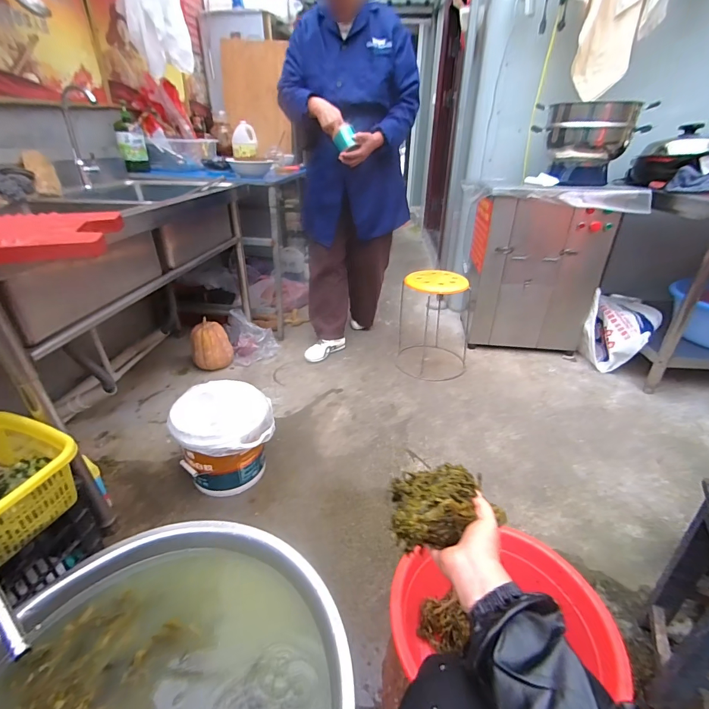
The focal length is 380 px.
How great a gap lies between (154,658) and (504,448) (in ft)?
3.57

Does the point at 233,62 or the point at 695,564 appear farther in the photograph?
the point at 233,62

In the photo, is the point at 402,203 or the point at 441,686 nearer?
the point at 441,686

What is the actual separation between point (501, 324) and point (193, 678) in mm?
1678

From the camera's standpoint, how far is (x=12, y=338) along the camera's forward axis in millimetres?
729

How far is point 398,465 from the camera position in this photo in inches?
48.38

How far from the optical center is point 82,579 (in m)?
0.76

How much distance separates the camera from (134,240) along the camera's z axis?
1.05 meters

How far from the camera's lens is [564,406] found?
1.50m

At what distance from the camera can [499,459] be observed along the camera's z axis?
126.6 cm

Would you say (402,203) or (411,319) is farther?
(411,319)

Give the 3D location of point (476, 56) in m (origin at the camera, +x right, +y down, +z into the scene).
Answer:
(0.605, -1.481, 1.872)

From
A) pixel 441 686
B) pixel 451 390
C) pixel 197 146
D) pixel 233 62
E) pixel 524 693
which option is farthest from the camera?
pixel 233 62

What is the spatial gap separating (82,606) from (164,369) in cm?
109.3

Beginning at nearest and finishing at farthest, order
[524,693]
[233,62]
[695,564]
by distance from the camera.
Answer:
[524,693] → [695,564] → [233,62]

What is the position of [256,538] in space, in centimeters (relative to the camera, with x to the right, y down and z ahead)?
(-21.7, 40.9, 83.6)

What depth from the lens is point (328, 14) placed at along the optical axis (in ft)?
4.43

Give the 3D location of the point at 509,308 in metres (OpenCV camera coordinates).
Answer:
(0.733, -0.218, 1.781)

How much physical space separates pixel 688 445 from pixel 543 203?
1.07 m

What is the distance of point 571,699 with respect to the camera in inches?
12.83

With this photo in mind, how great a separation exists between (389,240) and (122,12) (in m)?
1.34

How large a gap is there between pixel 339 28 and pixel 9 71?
1084 millimetres

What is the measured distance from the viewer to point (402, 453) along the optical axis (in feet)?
4.20
